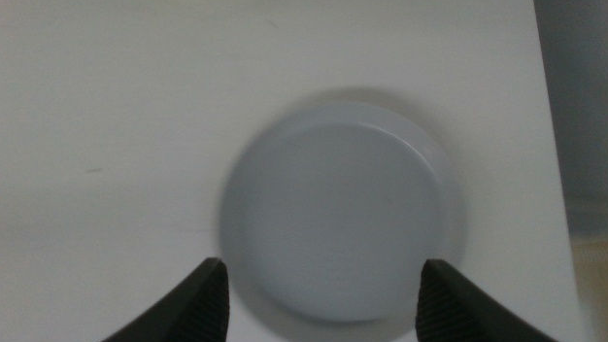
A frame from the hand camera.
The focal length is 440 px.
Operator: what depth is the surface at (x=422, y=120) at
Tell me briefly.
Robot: Approximately 35.5 centimetres.
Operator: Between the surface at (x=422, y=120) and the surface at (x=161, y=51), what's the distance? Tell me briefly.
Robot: About 22.5 centimetres apart.
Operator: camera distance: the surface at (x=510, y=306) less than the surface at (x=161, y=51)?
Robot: Yep
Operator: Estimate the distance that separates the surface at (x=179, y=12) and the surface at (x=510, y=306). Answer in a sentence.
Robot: My estimate is 35.4 centimetres.
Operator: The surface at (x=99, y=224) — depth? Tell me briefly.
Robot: Roughly 33.9 centimetres from the viewpoint.
